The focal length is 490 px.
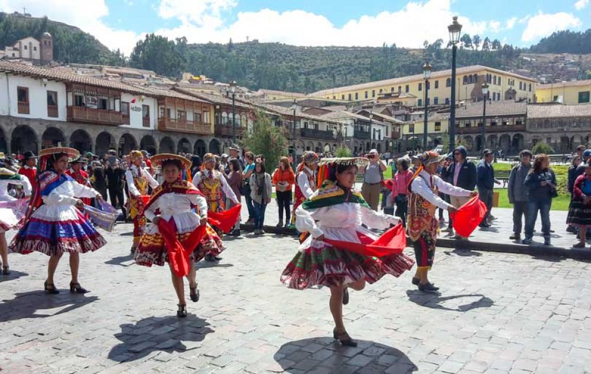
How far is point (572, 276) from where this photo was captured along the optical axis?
23.0 feet

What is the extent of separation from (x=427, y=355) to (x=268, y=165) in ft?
93.4

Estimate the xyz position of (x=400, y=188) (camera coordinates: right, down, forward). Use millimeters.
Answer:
(2268, 26, 10617)

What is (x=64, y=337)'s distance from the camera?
4625 mm

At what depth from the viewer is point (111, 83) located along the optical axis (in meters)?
39.9

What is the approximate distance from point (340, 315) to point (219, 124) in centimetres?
4664

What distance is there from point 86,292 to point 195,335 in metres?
2.32

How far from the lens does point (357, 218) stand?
4.51 m

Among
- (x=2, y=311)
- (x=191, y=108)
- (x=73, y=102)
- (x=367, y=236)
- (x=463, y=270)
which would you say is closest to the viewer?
(x=367, y=236)

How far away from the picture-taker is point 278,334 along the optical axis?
4.66m

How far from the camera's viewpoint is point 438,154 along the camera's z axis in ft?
21.3

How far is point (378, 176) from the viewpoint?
37.1ft

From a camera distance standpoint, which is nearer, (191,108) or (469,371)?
(469,371)

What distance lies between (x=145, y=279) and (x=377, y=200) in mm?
6343

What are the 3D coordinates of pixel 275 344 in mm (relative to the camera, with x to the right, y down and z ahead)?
(-183, 1415, 4402)

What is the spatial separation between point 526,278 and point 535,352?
3012 mm

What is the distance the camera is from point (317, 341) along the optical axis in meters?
4.48

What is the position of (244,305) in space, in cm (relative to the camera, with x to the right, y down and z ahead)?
(-58, 136, 562)

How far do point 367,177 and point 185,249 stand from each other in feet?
22.8

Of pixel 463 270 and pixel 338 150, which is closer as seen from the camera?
pixel 463 270

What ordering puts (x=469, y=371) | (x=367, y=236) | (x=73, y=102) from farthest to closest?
(x=73, y=102)
(x=367, y=236)
(x=469, y=371)

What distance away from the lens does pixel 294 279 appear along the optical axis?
429 cm
